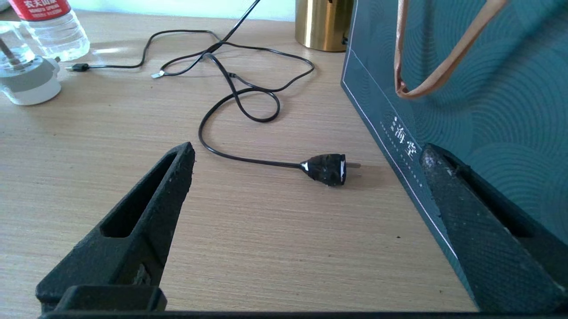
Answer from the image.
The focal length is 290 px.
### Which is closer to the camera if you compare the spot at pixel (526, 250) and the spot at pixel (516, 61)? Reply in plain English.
Of the spot at pixel (526, 250) and the spot at pixel (516, 61), the camera is closer to the spot at pixel (526, 250).

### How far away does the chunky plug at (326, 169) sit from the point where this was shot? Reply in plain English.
The chunky plug at (326, 169) is at a depth of 28.2 centimeters.

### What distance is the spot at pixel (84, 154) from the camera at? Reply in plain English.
The spot at pixel (84, 154) sits 31.8 centimeters from the camera.

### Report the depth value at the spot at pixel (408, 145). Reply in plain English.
The spot at pixel (408, 145) appears at a camera distance of 27.2 centimeters.

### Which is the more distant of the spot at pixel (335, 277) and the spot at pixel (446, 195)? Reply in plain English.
Of the spot at pixel (335, 277) and the spot at pixel (446, 195), the camera is farther from the spot at pixel (335, 277).

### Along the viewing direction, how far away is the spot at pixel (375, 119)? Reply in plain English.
The spot at pixel (375, 119) lies at roughly 32.0 centimeters from the camera.

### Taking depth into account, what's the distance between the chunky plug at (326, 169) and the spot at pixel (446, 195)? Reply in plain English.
As the crow flies, the chunky plug at (326, 169) to the spot at pixel (446, 195) is 18.5 centimeters.

